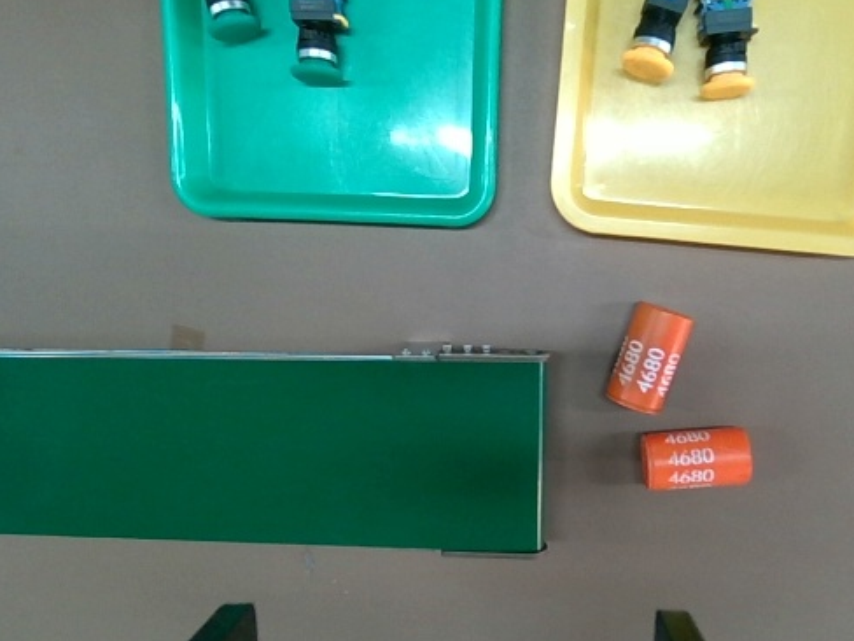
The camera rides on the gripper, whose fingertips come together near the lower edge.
| lateral correction for the orange cylinder located at x=660, y=333 | right |
| remaining stroke from the jaw tips to the green tray located at x=391, y=147 | 15.6 in |
| shift to point the gripper at the green tray located at x=391, y=147 | left: 3.0 in and up: 7.8 in |
| remaining end effector advance to the orange cylinder located at x=660, y=333 | 14.4 in |
